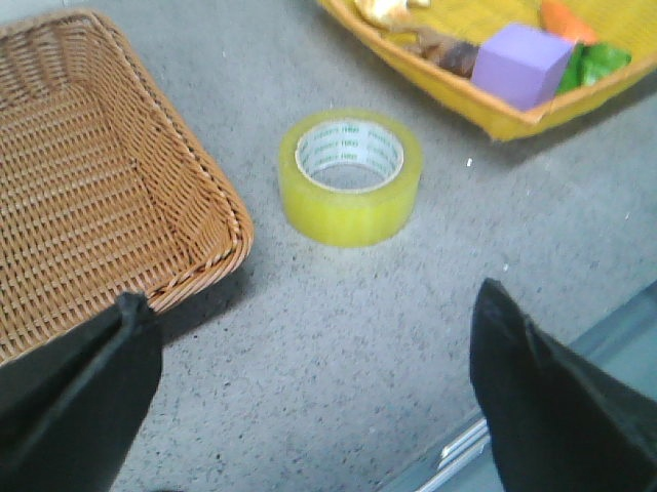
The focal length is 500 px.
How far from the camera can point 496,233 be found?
390mm

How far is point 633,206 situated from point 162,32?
508 mm

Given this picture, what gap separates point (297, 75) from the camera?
522 mm

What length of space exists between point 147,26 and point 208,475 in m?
0.496

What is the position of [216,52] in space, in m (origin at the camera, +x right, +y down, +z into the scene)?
(-0.123, -0.185, 0.548)

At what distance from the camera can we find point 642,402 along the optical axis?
7.1cm

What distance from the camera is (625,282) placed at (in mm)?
361

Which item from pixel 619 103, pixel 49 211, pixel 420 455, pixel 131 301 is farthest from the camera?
pixel 619 103

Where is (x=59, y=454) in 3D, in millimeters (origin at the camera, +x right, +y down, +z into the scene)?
(-37, 32, 70)

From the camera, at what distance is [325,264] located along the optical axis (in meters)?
0.372

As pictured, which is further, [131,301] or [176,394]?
[176,394]

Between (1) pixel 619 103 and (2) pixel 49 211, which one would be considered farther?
(1) pixel 619 103

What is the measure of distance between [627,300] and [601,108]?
22.0 cm

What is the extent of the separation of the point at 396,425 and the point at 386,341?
5.4cm

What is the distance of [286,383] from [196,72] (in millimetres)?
351

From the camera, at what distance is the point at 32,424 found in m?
0.066

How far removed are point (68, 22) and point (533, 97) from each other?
1.361ft

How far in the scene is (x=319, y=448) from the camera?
291 millimetres

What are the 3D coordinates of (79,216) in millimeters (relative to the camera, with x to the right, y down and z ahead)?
(-188, -5, 382)

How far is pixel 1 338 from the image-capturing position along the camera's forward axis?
31.8 cm

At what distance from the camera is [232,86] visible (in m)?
0.510

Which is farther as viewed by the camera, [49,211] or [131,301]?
[49,211]

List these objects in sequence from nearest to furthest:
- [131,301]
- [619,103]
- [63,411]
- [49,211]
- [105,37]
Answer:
1. [63,411]
2. [131,301]
3. [49,211]
4. [105,37]
5. [619,103]
